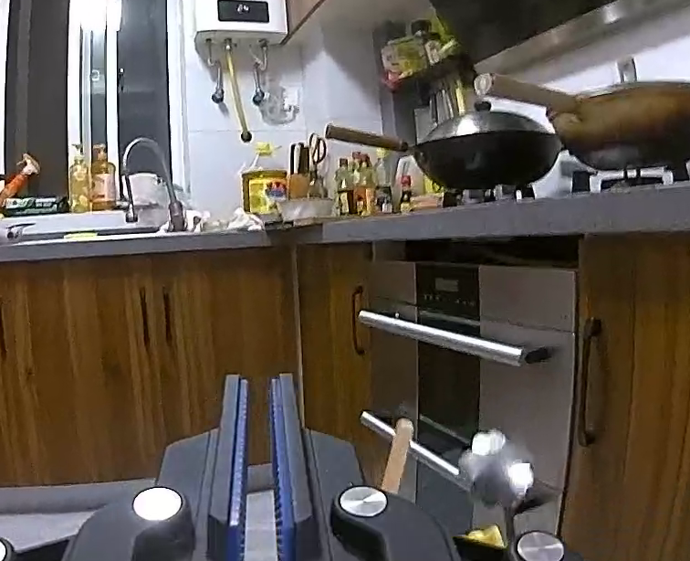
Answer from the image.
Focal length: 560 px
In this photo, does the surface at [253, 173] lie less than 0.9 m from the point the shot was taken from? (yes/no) no
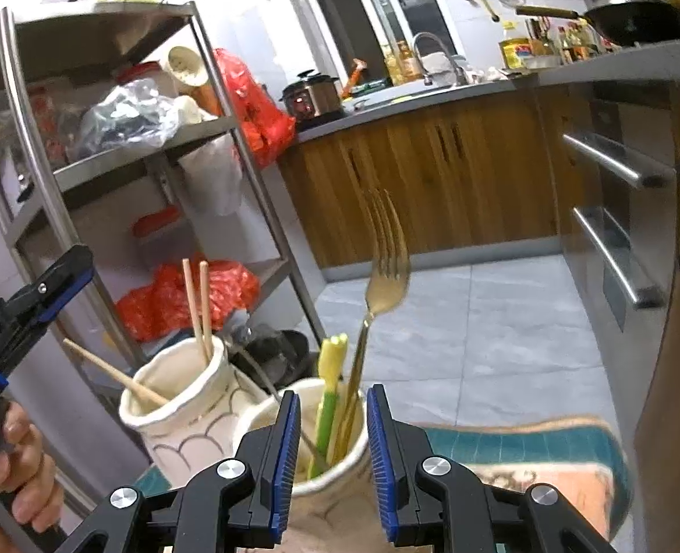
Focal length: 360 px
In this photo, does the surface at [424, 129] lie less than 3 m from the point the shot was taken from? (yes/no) yes
